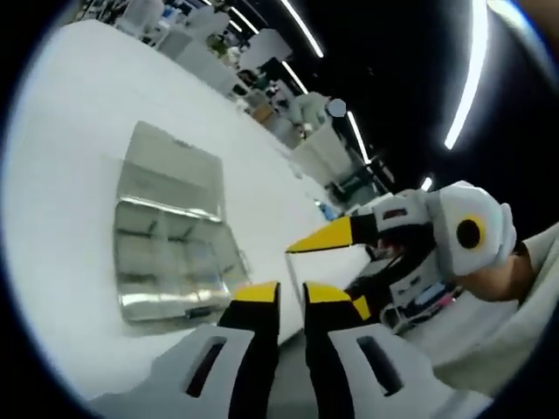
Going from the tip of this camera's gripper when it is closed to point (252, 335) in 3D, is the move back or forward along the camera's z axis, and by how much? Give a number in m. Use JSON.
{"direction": "back", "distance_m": 0.069}

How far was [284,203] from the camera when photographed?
2.173 ft

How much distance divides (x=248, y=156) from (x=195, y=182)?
430mm

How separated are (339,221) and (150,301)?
0.203 meters

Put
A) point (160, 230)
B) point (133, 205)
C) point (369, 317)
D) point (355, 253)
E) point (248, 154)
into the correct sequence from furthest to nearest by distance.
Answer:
point (355, 253) > point (248, 154) > point (160, 230) > point (133, 205) > point (369, 317)

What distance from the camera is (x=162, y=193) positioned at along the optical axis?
193 mm

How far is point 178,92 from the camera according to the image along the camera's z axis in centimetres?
48.9

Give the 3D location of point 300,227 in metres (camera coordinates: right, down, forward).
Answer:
(0.047, 0.085, 0.647)

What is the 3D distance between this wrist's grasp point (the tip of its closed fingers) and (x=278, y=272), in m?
0.262

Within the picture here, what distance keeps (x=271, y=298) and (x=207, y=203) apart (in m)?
0.210

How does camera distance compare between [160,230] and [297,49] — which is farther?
[297,49]

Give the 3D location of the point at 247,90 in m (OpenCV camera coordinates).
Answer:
(-0.611, -1.733, 2.431)

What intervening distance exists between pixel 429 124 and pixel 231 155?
3.642m

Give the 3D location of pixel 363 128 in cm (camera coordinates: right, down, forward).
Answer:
(208.4, -202.8, 447.6)

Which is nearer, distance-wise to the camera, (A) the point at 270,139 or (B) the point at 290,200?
(B) the point at 290,200

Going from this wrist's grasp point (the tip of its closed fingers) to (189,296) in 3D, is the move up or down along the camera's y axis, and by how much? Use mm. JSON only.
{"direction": "down", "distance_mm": 63}

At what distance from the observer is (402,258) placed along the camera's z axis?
145mm

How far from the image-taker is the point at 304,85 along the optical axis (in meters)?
4.261

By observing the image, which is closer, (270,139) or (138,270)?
(138,270)

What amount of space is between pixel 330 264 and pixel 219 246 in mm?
497

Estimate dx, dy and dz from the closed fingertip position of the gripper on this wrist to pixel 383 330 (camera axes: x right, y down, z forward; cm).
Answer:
(4.0, -0.1, -7.2)

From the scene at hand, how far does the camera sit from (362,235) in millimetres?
129

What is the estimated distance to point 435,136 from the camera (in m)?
2.503

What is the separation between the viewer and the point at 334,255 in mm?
762

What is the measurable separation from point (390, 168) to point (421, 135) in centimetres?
174.3

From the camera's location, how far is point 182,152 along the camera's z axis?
24.1 cm

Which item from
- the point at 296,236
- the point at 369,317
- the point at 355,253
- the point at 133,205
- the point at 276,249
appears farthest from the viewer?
the point at 355,253
